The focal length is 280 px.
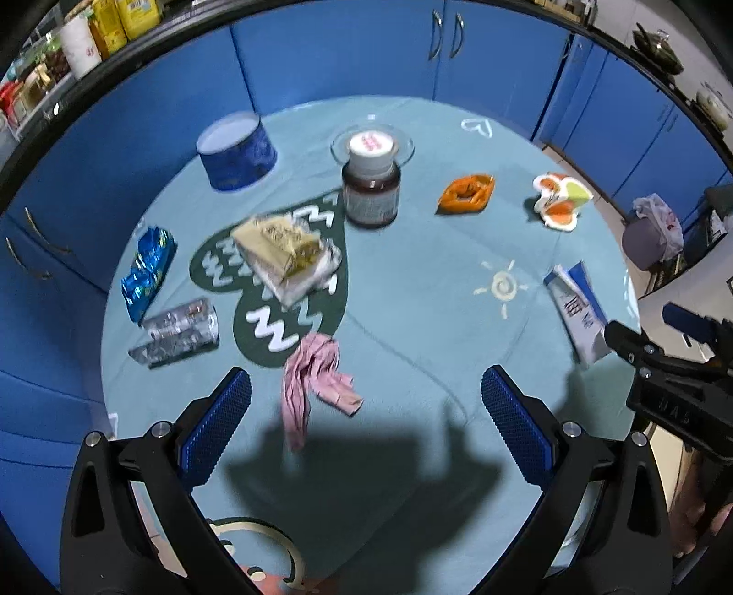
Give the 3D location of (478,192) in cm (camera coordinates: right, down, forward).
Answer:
(10.1, -9.2, 22.7)

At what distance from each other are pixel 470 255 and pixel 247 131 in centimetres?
22.6

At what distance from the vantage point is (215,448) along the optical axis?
0.238 feet

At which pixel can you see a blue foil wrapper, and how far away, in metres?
[147, 270], 0.193 metres

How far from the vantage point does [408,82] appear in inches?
16.35

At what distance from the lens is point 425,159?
26.0 cm

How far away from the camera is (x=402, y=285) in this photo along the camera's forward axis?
7.94 inches

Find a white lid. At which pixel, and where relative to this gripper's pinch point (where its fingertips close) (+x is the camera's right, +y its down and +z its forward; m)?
[372, 145], offset (0.005, -0.133, 0.038)

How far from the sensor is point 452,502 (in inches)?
5.44

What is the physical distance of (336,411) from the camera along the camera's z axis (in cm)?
16.7

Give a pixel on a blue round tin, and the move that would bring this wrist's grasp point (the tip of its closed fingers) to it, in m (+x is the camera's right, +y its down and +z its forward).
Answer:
(236, 154), offset (-0.117, -0.162, 0.084)

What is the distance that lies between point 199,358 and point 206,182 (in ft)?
0.647

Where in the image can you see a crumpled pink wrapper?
(316, 378)

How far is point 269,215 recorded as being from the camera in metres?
0.233

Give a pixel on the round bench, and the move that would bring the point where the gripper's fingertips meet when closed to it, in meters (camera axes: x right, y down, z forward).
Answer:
(412,330), offset (0.032, -0.011, 0.057)

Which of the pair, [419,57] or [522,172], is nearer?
[522,172]

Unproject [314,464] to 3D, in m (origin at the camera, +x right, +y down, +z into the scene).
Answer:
(-0.032, 0.107, 0.152)

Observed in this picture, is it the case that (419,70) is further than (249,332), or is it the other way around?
(419,70)

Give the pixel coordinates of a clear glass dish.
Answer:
[403, 144]

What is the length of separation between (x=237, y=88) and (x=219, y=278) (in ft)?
0.855

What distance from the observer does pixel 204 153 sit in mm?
207

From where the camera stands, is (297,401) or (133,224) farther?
(133,224)

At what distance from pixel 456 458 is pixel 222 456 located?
0.510 ft
